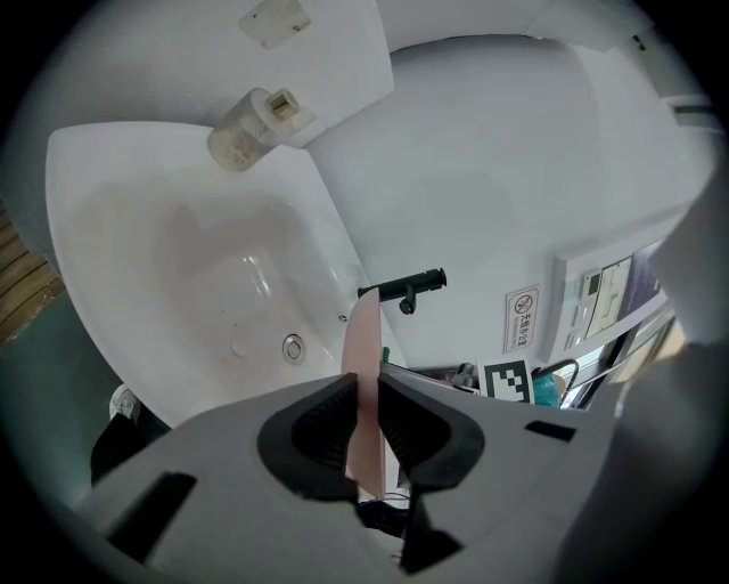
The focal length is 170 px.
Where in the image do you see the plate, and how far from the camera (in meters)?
[366, 364], 0.109 meters

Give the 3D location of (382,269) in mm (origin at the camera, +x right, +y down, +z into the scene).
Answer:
(43, -56, 442)

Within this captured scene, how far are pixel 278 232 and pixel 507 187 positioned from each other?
0.504 meters

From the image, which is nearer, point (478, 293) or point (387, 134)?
point (387, 134)

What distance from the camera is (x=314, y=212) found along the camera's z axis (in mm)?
299

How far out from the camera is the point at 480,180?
30.7 centimetres

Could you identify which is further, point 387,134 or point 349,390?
point 387,134

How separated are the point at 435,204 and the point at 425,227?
0.058 m

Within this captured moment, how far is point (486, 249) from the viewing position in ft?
1.232

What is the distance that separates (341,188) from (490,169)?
34.8 cm

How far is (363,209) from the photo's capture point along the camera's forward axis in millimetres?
380

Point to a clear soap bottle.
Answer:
[251,128]

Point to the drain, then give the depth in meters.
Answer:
[292, 347], 0.321 meters

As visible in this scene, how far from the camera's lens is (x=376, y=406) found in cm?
9.8

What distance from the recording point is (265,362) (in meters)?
0.255

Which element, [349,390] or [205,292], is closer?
[349,390]

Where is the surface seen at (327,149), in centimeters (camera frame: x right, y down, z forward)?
(-8.7, -32.2, 32.3)

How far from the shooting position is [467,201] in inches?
13.16

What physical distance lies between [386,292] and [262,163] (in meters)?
0.319

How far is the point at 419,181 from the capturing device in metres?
0.334
